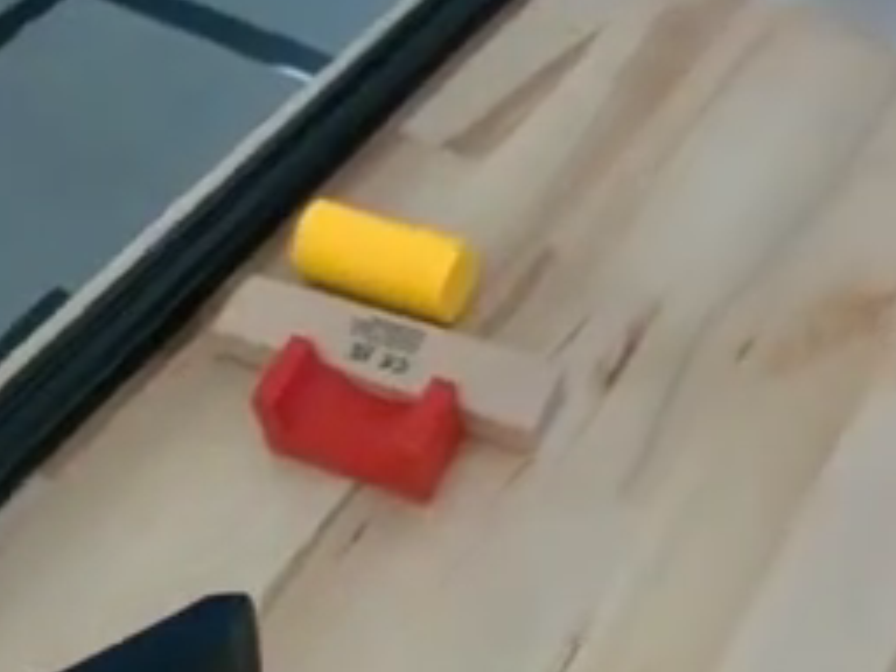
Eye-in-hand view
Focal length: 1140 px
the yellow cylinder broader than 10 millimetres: yes
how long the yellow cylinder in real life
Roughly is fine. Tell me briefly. around 69 millimetres
